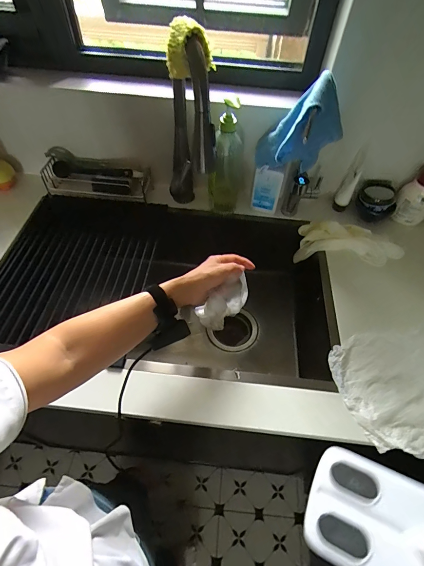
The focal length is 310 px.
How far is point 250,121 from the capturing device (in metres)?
0.722

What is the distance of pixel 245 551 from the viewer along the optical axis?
1155mm

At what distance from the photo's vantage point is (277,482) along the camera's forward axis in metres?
1.262

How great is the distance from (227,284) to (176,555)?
3.572 feet

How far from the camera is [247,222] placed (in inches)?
33.70

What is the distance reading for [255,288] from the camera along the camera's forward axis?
988 millimetres

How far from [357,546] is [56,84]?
40.05 inches

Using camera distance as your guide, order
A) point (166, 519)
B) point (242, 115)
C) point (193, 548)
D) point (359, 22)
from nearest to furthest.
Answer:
point (359, 22) < point (242, 115) < point (193, 548) < point (166, 519)

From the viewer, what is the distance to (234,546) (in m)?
1.160

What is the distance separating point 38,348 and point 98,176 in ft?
1.947

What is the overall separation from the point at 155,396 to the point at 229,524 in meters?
1.014

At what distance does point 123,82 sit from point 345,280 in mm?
739

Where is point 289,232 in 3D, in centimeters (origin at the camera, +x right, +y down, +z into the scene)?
(21.8, -14.2, 86.4)

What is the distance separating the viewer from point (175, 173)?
0.777 m

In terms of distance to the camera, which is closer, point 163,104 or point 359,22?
point 359,22

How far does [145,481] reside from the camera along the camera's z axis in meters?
1.264

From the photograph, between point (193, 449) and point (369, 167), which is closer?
point (369, 167)

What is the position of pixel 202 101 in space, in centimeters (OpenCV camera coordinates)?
(-1.5, -30.1, 50.9)

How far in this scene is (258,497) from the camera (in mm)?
1247

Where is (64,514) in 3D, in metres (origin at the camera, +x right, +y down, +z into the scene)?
(-0.152, 0.238, 0.316)

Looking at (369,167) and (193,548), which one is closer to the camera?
(369,167)

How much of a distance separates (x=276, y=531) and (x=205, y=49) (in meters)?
1.535

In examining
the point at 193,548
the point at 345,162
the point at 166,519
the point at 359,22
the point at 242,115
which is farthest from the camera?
the point at 166,519
